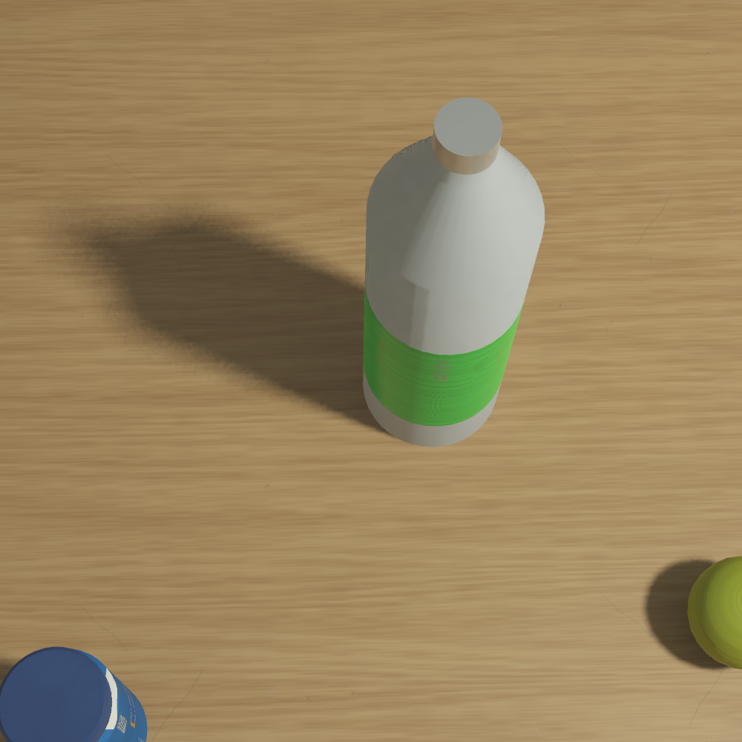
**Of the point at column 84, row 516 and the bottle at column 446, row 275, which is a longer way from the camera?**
point at column 84, row 516

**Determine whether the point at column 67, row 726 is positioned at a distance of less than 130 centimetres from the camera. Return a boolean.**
True

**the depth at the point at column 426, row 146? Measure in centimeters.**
62.6

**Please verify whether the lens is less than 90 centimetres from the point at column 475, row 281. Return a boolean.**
True

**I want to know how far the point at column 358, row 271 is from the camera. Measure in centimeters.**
91.3

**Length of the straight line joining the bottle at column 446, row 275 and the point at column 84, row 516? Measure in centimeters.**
32.5

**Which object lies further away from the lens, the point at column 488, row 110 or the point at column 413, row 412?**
point at column 413, row 412

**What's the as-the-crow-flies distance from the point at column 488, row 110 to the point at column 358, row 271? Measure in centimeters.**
32.4

